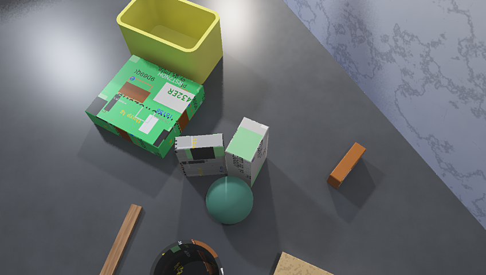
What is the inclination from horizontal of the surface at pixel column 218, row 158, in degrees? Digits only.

90

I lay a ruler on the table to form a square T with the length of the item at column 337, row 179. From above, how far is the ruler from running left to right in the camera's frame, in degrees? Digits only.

42

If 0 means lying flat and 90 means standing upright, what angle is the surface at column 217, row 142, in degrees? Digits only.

0

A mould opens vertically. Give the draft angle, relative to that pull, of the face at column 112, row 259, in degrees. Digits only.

90

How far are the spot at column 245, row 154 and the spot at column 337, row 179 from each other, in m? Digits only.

0.12

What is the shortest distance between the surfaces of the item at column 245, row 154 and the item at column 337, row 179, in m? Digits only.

0.08

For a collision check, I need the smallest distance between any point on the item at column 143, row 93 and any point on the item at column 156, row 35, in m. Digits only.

0.01

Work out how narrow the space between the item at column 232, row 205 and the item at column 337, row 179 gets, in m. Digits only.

0.09

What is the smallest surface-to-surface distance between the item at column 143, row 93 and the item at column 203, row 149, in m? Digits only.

0.03

